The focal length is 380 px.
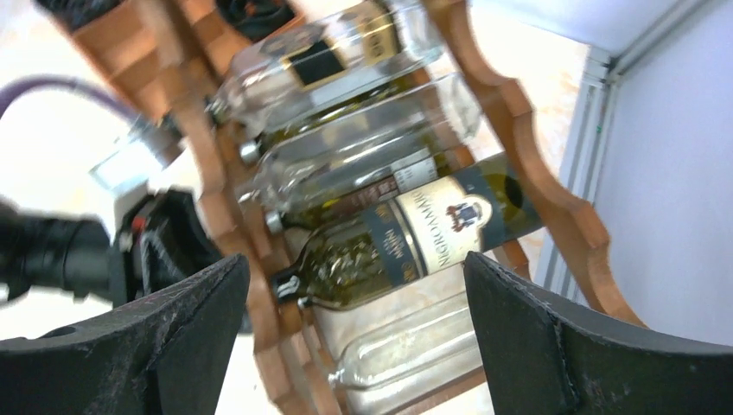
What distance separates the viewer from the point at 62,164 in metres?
0.49

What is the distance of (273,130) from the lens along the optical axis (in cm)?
38.1

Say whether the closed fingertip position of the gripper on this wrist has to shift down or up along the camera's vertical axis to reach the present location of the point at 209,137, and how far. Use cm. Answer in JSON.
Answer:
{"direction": "up", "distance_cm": 6.8}

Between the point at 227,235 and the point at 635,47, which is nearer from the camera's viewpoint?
the point at 227,235

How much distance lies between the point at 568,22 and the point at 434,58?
368mm

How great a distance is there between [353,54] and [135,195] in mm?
216

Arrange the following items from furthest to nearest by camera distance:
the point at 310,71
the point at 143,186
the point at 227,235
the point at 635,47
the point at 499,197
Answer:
1. the point at 635,47
2. the point at 310,71
3. the point at 499,197
4. the point at 143,186
5. the point at 227,235

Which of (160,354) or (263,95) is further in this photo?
(263,95)

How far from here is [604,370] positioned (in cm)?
6.4

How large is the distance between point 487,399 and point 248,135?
408 millimetres

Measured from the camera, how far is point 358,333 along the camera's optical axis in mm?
455

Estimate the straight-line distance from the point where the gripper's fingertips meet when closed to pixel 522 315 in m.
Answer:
0.07

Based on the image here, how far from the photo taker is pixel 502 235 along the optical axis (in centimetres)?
30.0

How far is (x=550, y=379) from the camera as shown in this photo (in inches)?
3.23

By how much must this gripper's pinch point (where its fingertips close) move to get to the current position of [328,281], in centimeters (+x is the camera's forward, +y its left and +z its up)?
(14.8, 2.6, -3.6)

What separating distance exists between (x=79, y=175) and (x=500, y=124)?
20.68 inches

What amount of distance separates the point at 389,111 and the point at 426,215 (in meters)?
0.13

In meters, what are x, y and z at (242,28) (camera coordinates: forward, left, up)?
(0.489, 0.164, 0.239)

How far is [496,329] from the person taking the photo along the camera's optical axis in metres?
0.11

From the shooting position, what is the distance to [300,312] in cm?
32.1

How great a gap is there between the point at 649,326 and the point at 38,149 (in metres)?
0.77

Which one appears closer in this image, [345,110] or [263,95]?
[263,95]

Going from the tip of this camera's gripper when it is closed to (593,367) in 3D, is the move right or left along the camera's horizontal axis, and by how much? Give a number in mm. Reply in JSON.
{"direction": "right", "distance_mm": 45}

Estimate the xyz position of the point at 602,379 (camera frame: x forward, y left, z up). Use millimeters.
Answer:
(64, -41, -29)

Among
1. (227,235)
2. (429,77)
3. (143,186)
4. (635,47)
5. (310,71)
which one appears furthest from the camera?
(635,47)

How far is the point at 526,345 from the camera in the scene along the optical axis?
9.3 centimetres

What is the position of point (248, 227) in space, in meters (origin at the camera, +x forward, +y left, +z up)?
(0.241, 0.076, -0.011)
